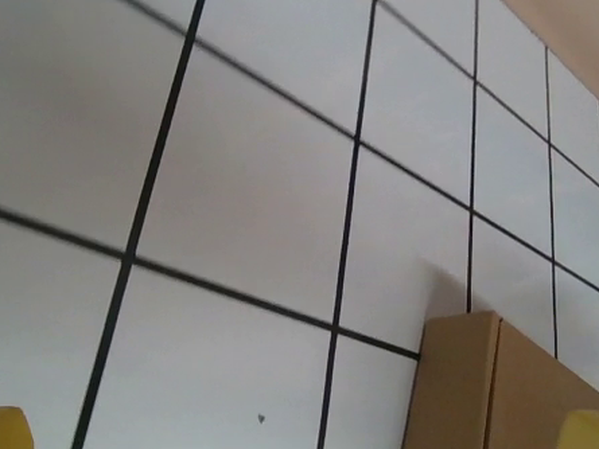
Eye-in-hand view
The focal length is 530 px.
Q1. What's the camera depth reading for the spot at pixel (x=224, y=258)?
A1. It's about 21.1 cm away.

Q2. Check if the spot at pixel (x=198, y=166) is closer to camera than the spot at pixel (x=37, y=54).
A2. Nope

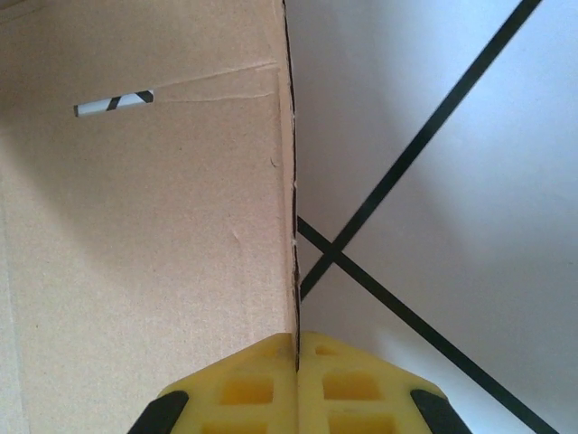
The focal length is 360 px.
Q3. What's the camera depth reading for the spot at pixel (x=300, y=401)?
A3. It's about 6.0 cm away.

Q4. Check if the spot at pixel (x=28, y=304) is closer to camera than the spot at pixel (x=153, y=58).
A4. Nope

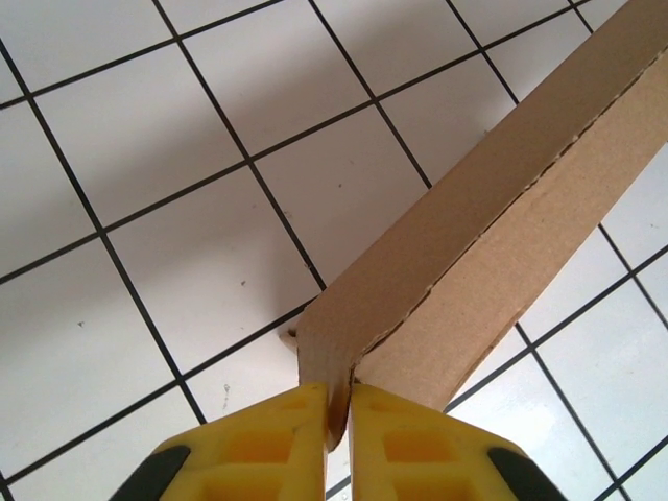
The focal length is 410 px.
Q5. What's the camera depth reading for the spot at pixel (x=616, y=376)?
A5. It's about 27.8 cm away.

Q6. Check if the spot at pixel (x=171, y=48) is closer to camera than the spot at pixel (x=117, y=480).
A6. Nope

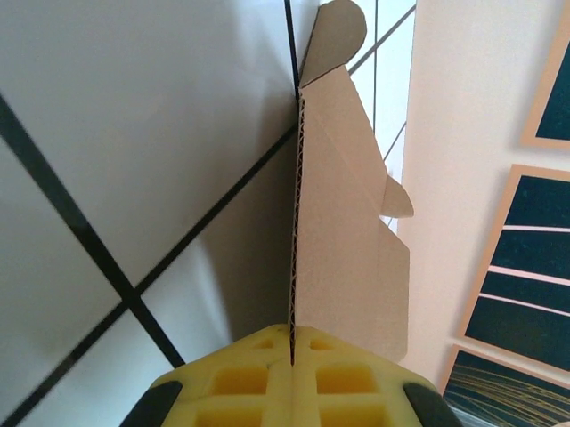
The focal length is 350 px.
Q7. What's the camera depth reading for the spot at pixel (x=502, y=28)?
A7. It's about 28.7 cm away.

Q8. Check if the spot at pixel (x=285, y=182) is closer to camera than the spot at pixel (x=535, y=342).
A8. Yep

